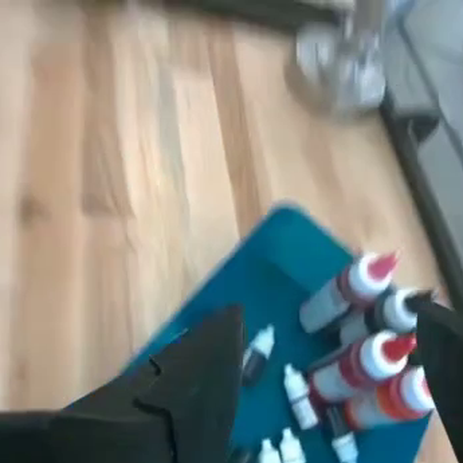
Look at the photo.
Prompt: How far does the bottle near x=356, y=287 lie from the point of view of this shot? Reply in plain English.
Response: 313 mm.

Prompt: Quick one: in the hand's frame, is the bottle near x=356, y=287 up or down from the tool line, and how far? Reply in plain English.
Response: The TCP, moving up or down in the end effector's frame to center on the bottle near x=356, y=287, needs to go 83 mm down.

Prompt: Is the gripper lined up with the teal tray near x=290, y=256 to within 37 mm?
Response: no

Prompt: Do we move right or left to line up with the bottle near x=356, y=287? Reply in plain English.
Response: It's right for the bottle near x=356, y=287.

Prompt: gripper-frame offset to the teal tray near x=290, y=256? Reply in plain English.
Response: Move 10 mm to the left, 89 mm down and 259 mm forward.

